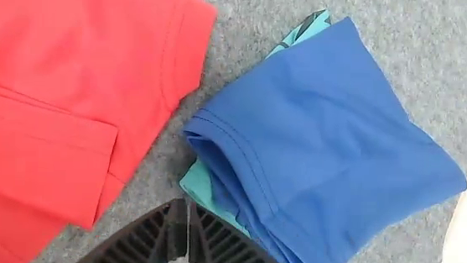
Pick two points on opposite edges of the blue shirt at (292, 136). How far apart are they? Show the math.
Physical size ≈ 14.5 cm
Opposite edges: (243, 75), (373, 237)
Size in pixels = √((373 − 243)² + (237 − 75)²) = 208 px
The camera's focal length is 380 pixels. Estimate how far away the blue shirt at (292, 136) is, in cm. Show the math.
Depth = focal length × physical size / size in pixels = 380 × 14.5 / 208 = 26.5 cm
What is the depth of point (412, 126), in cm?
28.3
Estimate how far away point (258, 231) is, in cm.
24.4
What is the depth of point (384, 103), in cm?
28.0
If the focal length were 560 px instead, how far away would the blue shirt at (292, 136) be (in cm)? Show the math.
Depth = focal length × physical size / size in pixels = 560 × 14.5 / 208 = 39.0 cm
